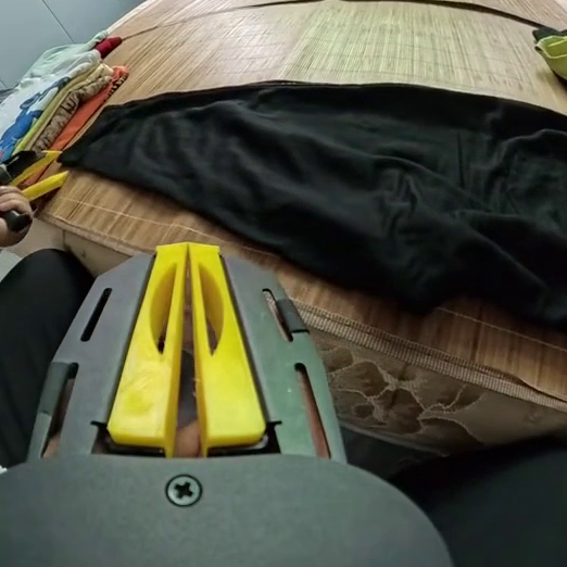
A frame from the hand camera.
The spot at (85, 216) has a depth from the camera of 34.4 cm.
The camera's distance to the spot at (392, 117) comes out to 32.4 cm.
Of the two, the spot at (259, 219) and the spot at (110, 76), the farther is the spot at (110, 76).
